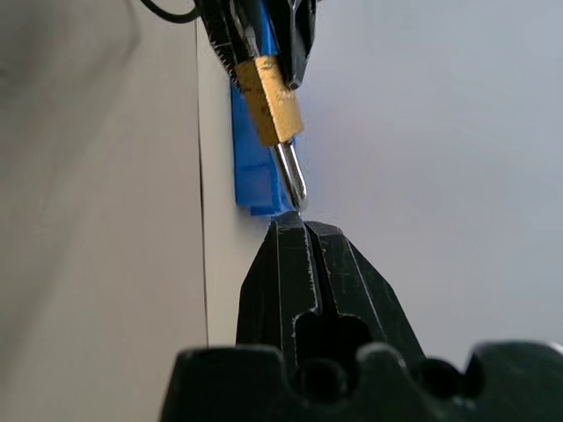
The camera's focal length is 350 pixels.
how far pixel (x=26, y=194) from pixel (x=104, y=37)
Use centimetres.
Approximately 11.8 cm.
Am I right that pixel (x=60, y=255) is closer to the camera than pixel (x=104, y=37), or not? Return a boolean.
true
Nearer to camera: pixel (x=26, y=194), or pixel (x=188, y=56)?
It's pixel (x=26, y=194).
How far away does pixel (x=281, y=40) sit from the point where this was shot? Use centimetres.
About 10.7 cm.
